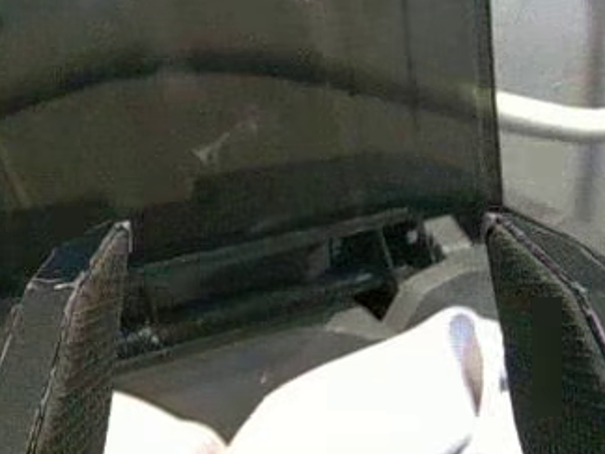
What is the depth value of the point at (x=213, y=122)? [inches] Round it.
11
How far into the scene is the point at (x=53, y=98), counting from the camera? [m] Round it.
0.26
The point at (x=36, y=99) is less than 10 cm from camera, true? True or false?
False.
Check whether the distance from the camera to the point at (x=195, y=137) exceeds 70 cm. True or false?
False.
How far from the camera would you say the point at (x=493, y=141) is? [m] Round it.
0.35
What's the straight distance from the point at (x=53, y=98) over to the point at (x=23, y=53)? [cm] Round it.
2
